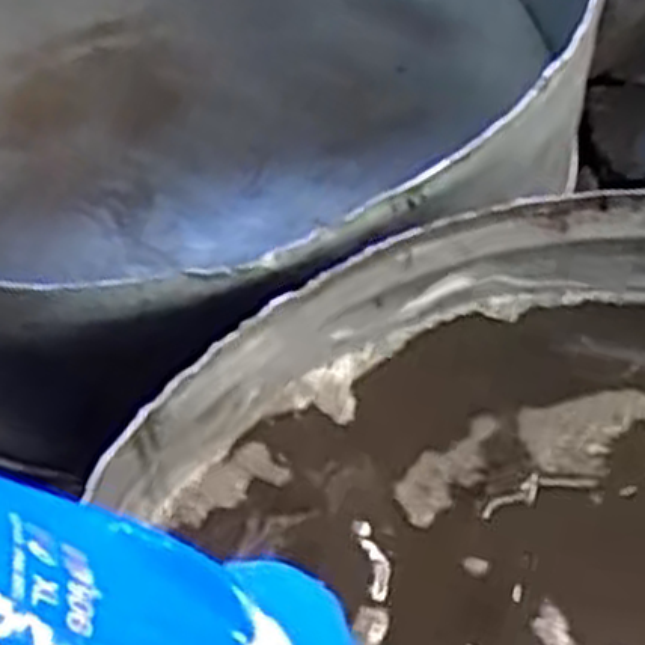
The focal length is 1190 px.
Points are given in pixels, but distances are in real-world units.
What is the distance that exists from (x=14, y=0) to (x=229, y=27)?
0.536ft

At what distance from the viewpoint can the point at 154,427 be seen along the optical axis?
1.674 feet

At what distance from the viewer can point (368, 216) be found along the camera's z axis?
55.3 cm

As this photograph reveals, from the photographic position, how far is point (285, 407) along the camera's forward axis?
57.7 centimetres

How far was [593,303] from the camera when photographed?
0.617 m

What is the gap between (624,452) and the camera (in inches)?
22.50

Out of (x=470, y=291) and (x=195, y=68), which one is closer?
(x=470, y=291)

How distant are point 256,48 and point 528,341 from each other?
1.117ft

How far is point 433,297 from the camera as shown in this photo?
1.931ft

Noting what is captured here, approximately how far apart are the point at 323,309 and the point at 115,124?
1.042 feet

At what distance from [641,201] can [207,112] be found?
0.349 m

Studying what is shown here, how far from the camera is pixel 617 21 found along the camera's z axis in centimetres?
97.3

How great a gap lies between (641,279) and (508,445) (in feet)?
0.375

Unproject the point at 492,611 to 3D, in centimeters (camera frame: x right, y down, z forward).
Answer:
(7.4, 12.4, 53.4)

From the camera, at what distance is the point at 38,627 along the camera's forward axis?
0.342 meters

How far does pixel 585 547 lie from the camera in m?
0.550

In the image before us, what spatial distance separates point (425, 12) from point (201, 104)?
0.186 metres

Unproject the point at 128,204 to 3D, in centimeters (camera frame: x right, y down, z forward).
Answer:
(-12.6, -7.8, 78.1)

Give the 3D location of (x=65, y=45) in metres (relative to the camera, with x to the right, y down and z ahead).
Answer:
(-0.186, -0.201, 0.854)
